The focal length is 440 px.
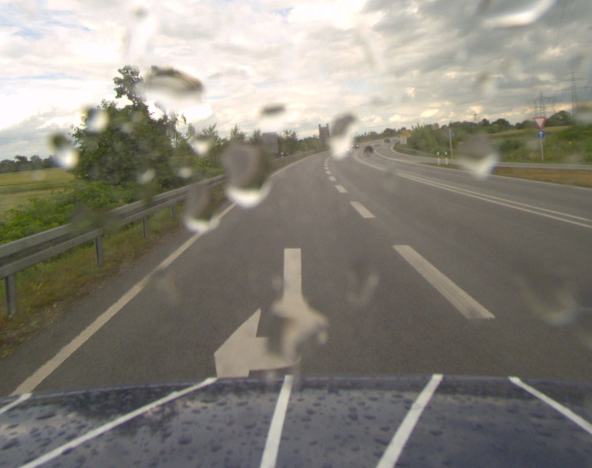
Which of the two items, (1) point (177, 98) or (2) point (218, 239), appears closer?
(2) point (218, 239)

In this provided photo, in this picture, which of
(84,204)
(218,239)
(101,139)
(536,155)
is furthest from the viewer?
(536,155)

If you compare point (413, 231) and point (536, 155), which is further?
point (536, 155)

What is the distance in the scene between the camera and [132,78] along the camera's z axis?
65470 millimetres

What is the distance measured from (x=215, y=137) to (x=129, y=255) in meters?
33.0

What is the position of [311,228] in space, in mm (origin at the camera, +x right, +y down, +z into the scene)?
(291, -139, 9489)

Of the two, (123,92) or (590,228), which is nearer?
(590,228)

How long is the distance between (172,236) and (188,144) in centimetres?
2230

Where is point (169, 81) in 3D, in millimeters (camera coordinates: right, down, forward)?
(-19534, -23049, 63475)

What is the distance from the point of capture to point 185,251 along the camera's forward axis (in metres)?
7.60

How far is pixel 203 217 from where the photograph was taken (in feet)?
38.0

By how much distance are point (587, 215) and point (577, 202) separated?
261 cm

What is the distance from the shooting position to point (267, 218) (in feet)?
36.0

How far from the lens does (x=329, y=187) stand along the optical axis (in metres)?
18.7

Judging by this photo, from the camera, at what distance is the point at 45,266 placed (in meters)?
4.88

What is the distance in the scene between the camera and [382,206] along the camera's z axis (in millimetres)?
12747

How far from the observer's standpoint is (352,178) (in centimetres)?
2323

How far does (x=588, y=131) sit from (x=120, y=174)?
72.4 meters

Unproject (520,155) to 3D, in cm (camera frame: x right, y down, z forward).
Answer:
(2142, -762, 4181)

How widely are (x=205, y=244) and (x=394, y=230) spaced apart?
380cm

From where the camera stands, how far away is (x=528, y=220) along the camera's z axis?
32.4 ft

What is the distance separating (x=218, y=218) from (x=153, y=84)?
62218mm

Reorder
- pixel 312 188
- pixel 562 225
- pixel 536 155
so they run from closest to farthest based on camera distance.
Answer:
pixel 562 225
pixel 312 188
pixel 536 155
